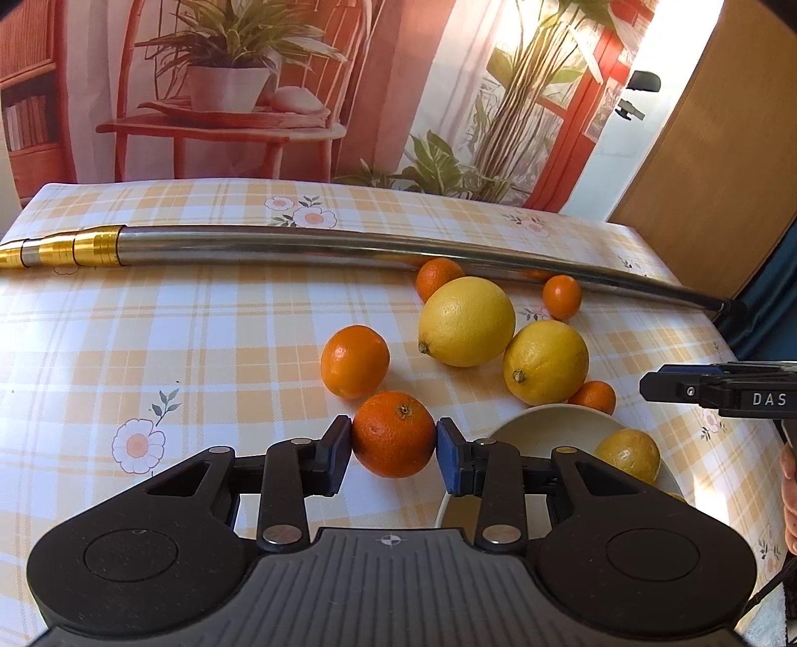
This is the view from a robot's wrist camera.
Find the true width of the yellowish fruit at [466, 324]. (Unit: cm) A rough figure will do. 6
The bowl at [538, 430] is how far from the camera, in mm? 201
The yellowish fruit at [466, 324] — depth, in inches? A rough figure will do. 8
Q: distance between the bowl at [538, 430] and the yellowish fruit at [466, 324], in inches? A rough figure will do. 3
